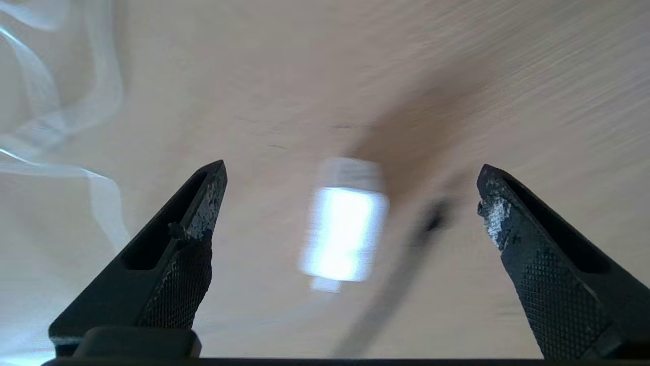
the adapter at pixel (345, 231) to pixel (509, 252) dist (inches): 5.5
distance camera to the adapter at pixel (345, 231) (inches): 9.2
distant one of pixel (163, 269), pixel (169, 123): pixel (169, 123)
